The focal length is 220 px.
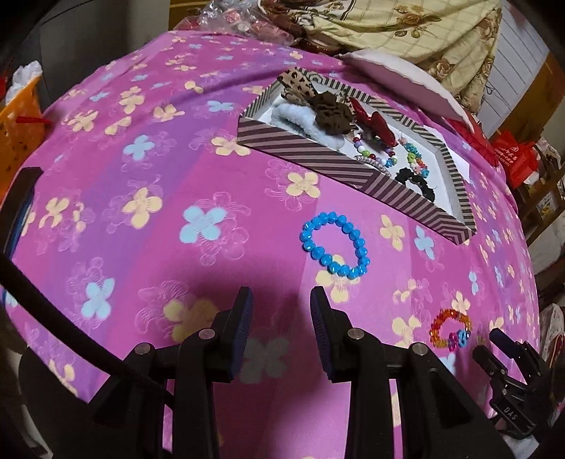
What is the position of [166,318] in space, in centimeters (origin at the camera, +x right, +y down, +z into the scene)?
(-8.3, 5.7, 13.0)

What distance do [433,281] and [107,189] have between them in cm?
36.2

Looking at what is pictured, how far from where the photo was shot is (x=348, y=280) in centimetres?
17.7

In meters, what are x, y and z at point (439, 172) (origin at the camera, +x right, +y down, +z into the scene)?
(0.292, -0.122, 0.315)

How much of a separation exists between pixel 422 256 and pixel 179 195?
0.262m

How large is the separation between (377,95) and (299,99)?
0.359 metres

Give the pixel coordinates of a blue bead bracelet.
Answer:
(334, 245)

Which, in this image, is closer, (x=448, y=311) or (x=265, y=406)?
(x=265, y=406)

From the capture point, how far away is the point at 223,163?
0.205 m

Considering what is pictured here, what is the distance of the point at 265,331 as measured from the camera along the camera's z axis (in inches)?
5.67

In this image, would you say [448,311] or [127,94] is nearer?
[448,311]

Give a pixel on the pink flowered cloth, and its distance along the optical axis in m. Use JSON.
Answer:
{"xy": [158, 158], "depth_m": 0.189}

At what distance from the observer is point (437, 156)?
33.2 centimetres

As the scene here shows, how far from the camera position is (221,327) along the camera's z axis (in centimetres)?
8.4

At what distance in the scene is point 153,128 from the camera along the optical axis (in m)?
0.207

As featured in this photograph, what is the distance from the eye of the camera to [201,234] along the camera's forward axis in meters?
0.166

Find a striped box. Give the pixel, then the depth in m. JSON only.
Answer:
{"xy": [317, 166], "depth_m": 0.217}

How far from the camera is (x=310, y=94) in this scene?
229 mm

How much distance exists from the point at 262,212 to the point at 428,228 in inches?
8.32

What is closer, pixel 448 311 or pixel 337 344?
pixel 337 344
